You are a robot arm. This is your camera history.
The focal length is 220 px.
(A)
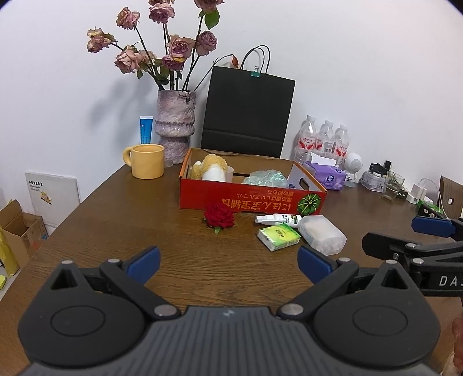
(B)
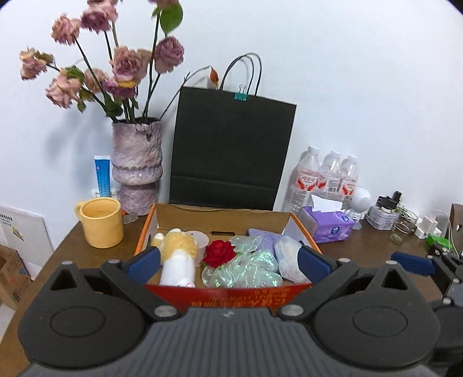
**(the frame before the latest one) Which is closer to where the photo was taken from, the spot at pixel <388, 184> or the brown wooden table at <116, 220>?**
The nearer one is the brown wooden table at <116, 220>.

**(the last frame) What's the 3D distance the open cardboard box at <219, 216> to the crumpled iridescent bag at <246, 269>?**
Somewhere around 0.171 meters.

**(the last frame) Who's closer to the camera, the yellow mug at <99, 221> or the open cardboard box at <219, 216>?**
The yellow mug, I think.

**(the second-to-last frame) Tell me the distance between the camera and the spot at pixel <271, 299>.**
It's roughly 0.268 meters from the lens.

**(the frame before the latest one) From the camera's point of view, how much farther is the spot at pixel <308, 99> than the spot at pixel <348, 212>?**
The gap is 0.151 meters.

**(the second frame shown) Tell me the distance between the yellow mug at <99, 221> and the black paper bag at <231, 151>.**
roughly 0.313 meters

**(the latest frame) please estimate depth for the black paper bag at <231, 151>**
Roughly 0.464 meters.

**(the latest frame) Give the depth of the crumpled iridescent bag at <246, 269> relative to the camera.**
0.350 meters, roughly.

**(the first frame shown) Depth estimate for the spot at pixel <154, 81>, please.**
Looks like 0.668 meters.

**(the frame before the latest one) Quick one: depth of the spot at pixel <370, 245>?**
It's 0.141 meters away.

